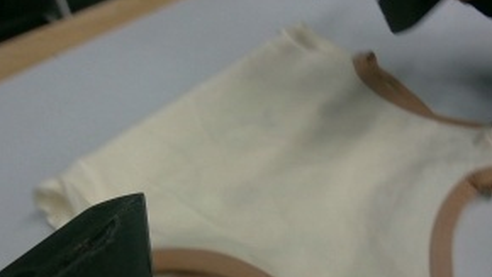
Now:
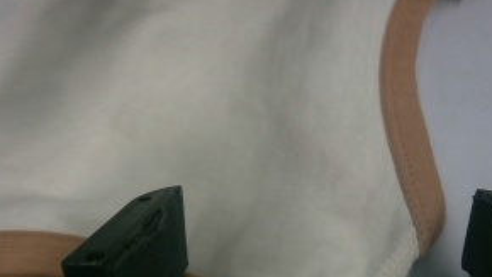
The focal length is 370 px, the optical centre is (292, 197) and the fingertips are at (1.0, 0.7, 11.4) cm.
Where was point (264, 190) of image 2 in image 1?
[357, 273]
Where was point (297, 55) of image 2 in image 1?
[388, 207]
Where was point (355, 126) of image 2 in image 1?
[412, 254]
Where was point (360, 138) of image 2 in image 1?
[414, 261]
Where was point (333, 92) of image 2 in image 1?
[404, 233]
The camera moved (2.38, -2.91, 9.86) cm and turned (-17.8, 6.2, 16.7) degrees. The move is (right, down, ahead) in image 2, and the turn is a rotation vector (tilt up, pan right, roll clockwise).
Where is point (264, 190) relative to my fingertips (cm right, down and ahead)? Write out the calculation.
Match in image 1: (357, 273)
Lens distortion: small
Without the rotation = (357, 273) rotated by (17.8, -6.2, -16.7) degrees = (318, 142)
Disparity in x = 318 - 264 = 54 px
Pixels from centre = 318 - 292 = 26 px
Depth = (focal length * move right - pixels from centre * move ahead) / disparity = (370 * 2.38 - 26 * 9.86) / 54 = (880.6 - 256.36) / 54 = 624.24 / 54 = 11.6 cm
Right of the camera = (x - centre x) * depth / focal length = (264 - 292) * 11.6 / 370 = -0.9 cm
Down from the camera = (y - centre y) * depth / focal length = (190 - 197) * 11.6 / 370 = -0.2 cm
Offset = (right, down, depth) - fingertips = (-0.9, -0.2, 11.6) - (1.0, 0.7, 11.4) = (-1.9, -0.9, 0.2) cm
Between the fingers? maybe
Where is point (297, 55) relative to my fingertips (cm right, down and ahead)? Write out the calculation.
Match in image 1: (388, 207)
Lens distortion: small
Without the rotation = (388, 207) rotated by (17.8, -6.2, -16.7) degrees = (332, 68)
Disparity in x = 332 - 297 = 35 px
Pixels from centre = 332 - 292 = 40 px
Depth = (focal length * move right - pixels from centre * move ahead) / disparity = (370 * 2.38 - 40 * 9.86) / 35 = (880.6 - 394.4) / 35 = 486.2 / 35 = 13.9 cm
Right of the camera = (x - centre x) * depth / focal length = (297 - 292) * 13.9 / 370 = 0.2 cm
Down from the camera = (y - centre y) * depth / focal length = (55 - 197) * 13.9 / 370 = -5.3 cm
Offset = (right, down, depth) - fingertips = (0.2, -5.3, 13.9) - (1.0, 0.7, 11.4) = (-0.8, -6.0, 2.5) cm
Between the fingers? no
